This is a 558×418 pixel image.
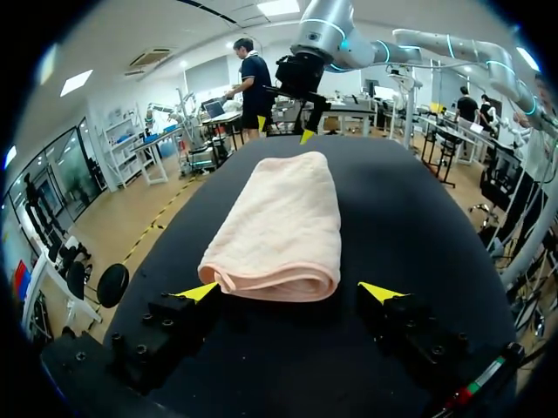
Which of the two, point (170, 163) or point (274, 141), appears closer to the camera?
point (274, 141)

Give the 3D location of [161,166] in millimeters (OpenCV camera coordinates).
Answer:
(-1789, -706, 2149)

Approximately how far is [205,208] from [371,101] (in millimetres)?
4220

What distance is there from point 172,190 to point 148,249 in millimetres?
1022

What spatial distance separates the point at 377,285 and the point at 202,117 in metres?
3.001

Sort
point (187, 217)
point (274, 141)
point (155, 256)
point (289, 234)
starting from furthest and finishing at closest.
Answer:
1. point (274, 141)
2. point (187, 217)
3. point (155, 256)
4. point (289, 234)

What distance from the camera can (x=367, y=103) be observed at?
3.162m

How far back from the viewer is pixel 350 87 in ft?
11.115

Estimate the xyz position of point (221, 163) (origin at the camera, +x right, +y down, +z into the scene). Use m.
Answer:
(-0.849, -0.684, 2.230)

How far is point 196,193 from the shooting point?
430 millimetres

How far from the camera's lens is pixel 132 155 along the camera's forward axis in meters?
2.474

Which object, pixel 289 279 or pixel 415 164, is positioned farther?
pixel 415 164

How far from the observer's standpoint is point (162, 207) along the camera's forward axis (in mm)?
1731

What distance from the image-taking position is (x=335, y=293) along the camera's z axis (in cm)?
20.8

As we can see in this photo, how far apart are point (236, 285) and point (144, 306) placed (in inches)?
6.64

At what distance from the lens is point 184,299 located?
2.92 inches

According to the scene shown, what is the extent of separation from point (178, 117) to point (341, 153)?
236.8 cm

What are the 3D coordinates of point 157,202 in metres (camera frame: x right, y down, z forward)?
(-1.556, -0.161, 1.834)

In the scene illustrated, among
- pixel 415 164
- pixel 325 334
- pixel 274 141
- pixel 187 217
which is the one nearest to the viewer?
pixel 325 334

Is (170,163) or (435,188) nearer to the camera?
(435,188)

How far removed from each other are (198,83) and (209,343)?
508.5cm

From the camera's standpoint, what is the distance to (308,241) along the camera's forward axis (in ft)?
0.704

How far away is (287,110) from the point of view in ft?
7.293
